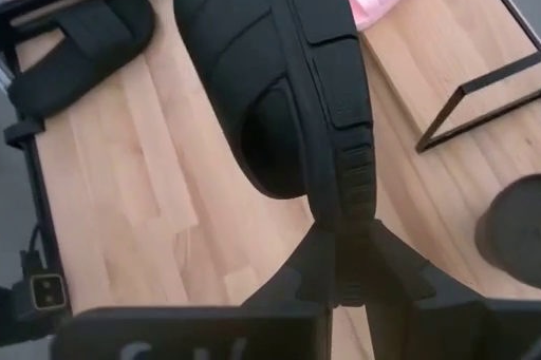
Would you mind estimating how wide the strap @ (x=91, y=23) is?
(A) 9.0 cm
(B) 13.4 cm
(A) 9.0 cm
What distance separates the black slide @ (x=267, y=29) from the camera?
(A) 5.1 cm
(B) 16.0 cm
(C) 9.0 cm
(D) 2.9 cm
(C) 9.0 cm
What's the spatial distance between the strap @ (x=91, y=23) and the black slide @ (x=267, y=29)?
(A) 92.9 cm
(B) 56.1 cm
(B) 56.1 cm
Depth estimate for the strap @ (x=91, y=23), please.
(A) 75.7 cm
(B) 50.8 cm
(B) 50.8 cm
